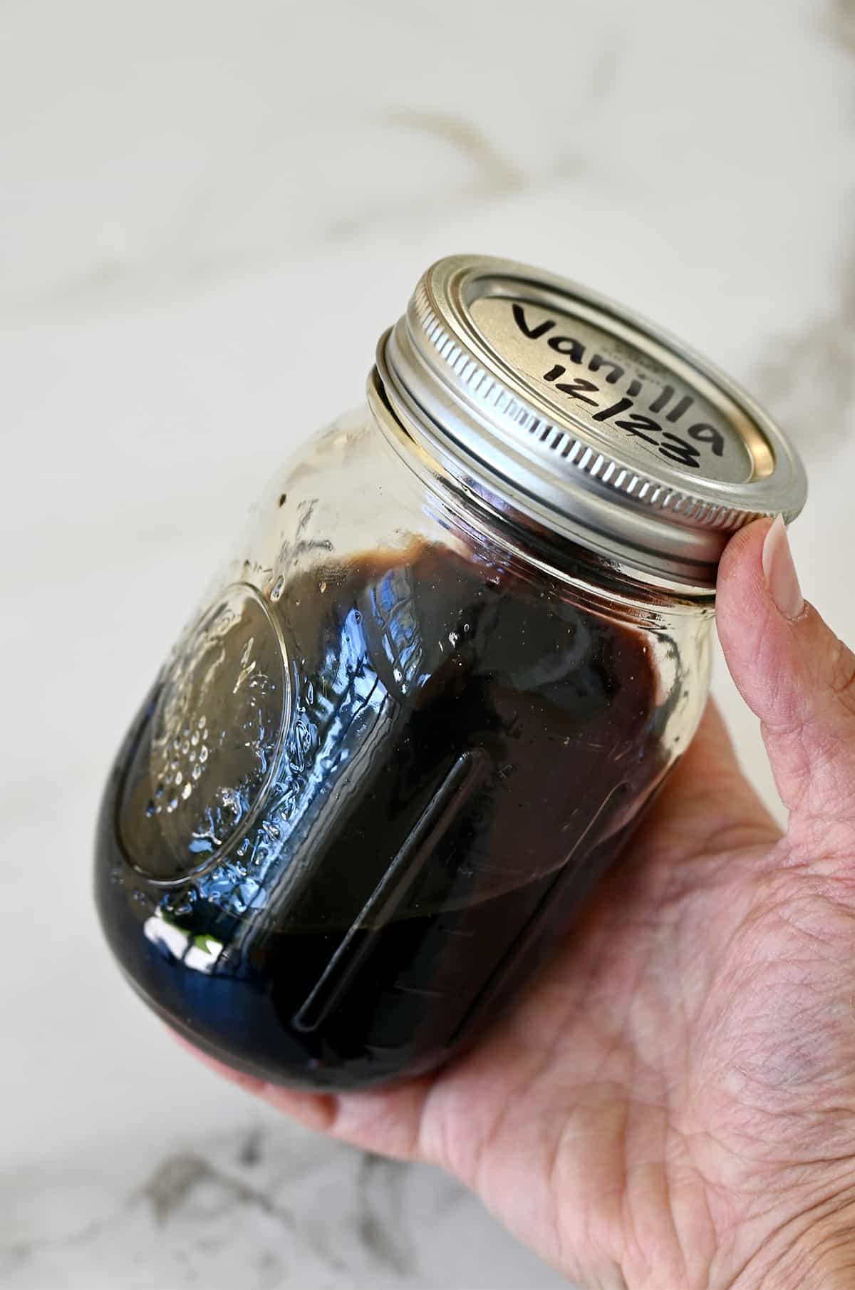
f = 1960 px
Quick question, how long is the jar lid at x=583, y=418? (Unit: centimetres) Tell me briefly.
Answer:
Probably 6.6 cm.
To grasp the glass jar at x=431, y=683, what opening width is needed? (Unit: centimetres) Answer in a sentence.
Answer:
I'd say 7.6 cm.
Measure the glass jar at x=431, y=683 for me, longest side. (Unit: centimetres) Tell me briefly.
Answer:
Approximately 13.4 cm.
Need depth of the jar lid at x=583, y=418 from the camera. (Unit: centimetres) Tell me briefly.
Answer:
About 29.8 cm.
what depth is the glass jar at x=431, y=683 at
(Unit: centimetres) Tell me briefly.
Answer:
Estimated at 30.3 cm.
